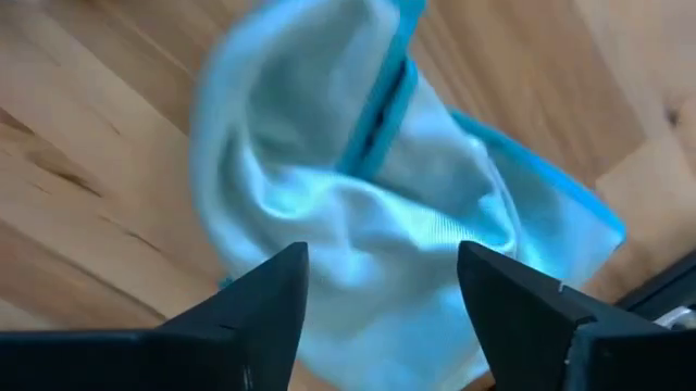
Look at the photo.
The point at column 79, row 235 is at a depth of 7 in.
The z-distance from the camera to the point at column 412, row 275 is 6 in.
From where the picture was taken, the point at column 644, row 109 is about 7 in away.
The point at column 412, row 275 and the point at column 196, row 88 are 5 in apart.
